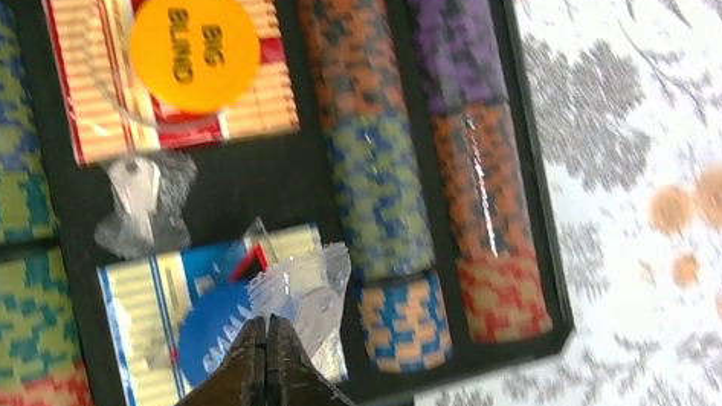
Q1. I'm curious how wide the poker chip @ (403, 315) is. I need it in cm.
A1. 3.6 centimetres

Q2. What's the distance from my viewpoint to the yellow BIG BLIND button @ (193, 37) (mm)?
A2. 225 millimetres

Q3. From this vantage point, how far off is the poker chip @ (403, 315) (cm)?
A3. 25.1 centimetres

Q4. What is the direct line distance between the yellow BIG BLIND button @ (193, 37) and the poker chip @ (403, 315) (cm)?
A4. 13.9 centimetres

